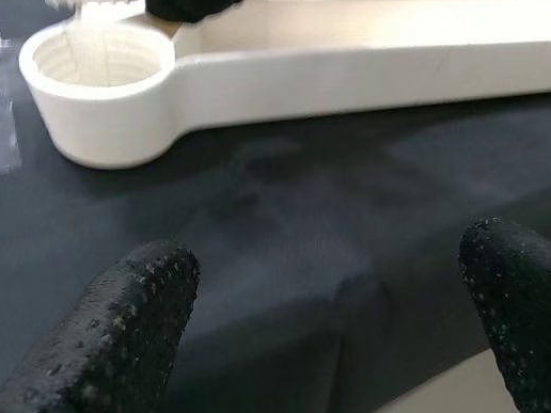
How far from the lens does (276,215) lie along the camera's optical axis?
17.4 cm

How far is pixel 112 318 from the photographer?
0.066 metres

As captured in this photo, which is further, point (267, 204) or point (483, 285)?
point (267, 204)

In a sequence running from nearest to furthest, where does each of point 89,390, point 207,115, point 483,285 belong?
point 89,390
point 483,285
point 207,115

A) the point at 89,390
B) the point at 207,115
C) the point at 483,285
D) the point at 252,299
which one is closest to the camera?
the point at 89,390

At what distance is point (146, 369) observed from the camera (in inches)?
2.87

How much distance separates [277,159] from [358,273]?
0.065 m

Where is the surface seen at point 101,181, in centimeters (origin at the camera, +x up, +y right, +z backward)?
(1.0, -6.8, -17.5)

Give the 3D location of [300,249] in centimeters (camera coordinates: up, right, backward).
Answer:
(-1.6, 1.0, -16.4)

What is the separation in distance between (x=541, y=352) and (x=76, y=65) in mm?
192

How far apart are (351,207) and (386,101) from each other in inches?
2.97

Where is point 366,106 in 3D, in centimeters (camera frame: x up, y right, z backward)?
(5.2, 4.7, -22.4)

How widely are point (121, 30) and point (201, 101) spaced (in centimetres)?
4.1

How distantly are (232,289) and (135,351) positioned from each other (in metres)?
0.081

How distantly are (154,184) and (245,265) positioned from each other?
0.173 feet

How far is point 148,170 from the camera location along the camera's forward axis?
0.597 feet

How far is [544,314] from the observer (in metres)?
0.069

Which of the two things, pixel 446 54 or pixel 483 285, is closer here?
pixel 483 285

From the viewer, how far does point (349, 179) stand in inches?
7.58

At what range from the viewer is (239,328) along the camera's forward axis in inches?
5.60

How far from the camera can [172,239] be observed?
161 millimetres

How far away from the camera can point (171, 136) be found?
191mm

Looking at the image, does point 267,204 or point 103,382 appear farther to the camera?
point 267,204
